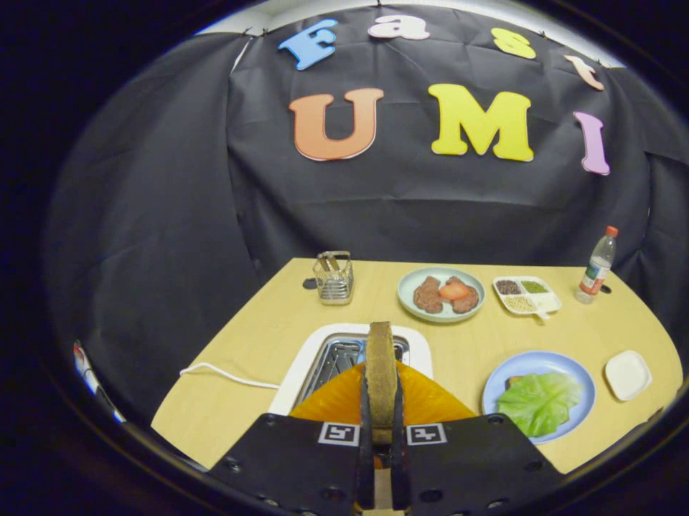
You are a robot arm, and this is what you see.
Roughly how much farther back than the spot at (494, 315) is the spot at (505, 266), in millimeters? -> Just about 162 millimeters.
What's the range from the camera to the spot at (449, 249), in millimeters? -> The camera is 711 millimeters from the spot at (449, 249).
Please tell me the depth of the spot at (410, 127) as seen from the camera. Answer in millimeters. -> Its depth is about 594 millimeters.
closer one? the spot at (495, 218) / the spot at (497, 376) -> The spot at (497, 376).
Find the depth of the spot at (203, 188). Answer in millimeters. -> The camera is 655 millimeters from the spot at (203, 188).
